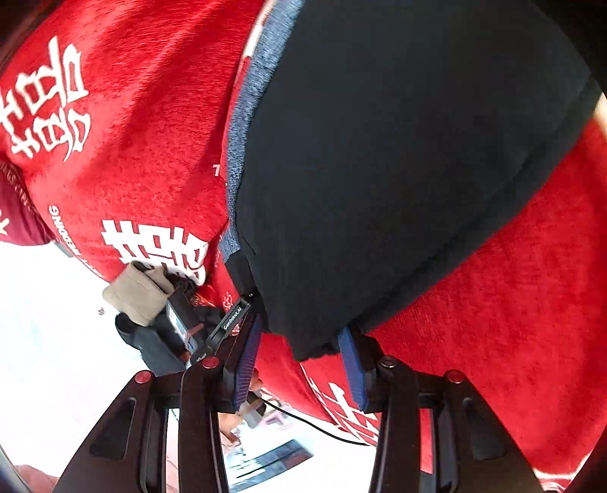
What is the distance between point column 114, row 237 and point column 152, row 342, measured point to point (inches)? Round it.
about 13 in
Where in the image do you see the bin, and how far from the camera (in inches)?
not visible
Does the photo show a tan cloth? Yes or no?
yes
